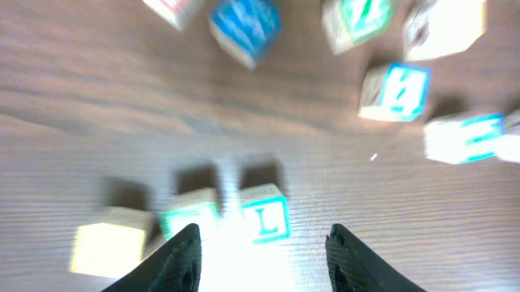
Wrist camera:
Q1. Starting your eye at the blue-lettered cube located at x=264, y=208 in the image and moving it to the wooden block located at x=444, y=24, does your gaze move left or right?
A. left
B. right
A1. B

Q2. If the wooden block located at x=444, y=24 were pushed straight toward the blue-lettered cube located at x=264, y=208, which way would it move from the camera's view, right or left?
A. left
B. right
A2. A

